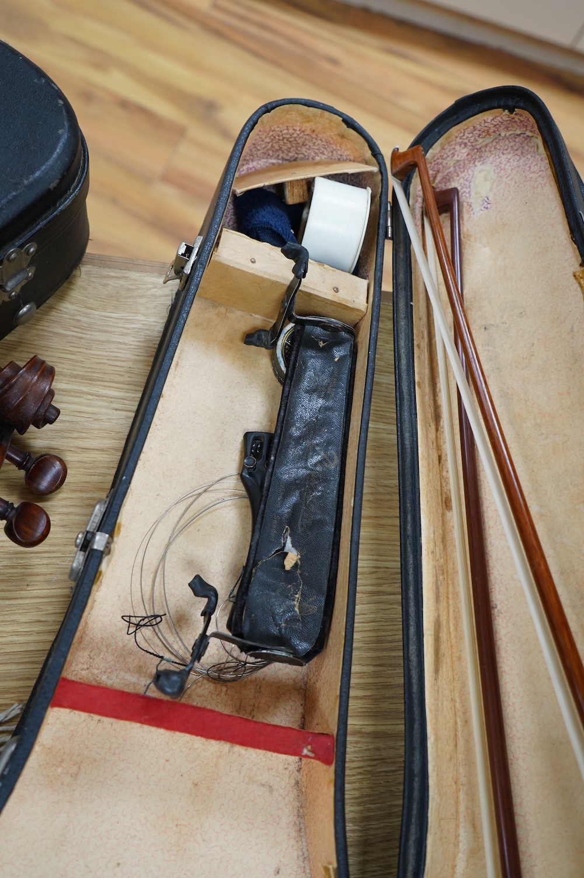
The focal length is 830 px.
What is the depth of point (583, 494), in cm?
53.8
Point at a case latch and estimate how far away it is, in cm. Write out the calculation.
Position in the image: (90, 540)
Opposite edges: (73, 581), (106, 500)
Size in pixels = √((106 - 73)² + (581 - 500)²) = 87 px
Actual size ≈ 5.3 cm
Depth = focal length × actual size / size in pixels = 830 × 5.3 / 87 = 50.6 cm
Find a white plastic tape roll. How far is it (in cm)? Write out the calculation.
Position in the image: (336, 223)
Opposite edges: (332, 267), (341, 183)
Size in pixels = √((341 - 332)² + (267 - 183)²) = 84 px
Actual size ≈ 6.5 cm
Depth = focal length × actual size / size in pixels = 830 × 6.5 / 84 = 64.2 cm
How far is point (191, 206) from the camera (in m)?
0.88
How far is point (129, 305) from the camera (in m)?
0.65
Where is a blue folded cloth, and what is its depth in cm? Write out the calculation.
Position in the image: (265, 217)
Opposite edges: (236, 198), (295, 236)
Size in pixels = √((295 - 236)² + (236 - 198)²) = 70 px
Actual size ≈ 5.4 cm
Depth = focal length × actual size / size in pixels = 830 × 5.4 / 70 = 64.0 cm
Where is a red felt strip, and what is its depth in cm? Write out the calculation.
Position in the image: (193, 719)
Opposite edges: (56, 690), (333, 751)
Size in pixels = √((333 - 56)² + (751 - 690)²) = 284 px
Actual size ≈ 16.5 cm
Depth = focal length × actual size / size in pixels = 830 × 16.5 / 284 = 48.2 cm
